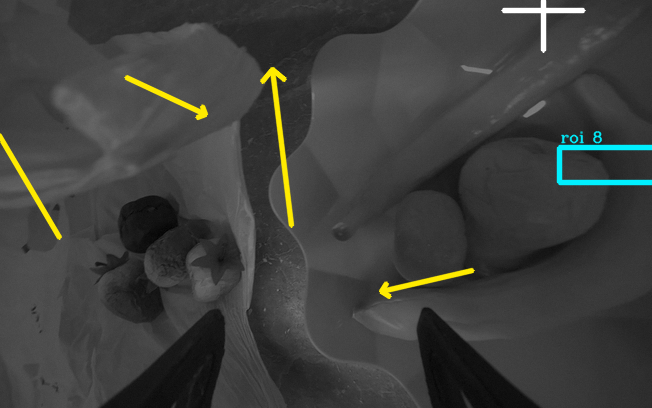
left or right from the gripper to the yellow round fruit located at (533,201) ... right
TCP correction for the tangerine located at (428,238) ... right 6.5 cm, then up 0.5 cm
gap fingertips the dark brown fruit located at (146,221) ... 25.9 cm
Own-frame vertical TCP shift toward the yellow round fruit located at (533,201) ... up
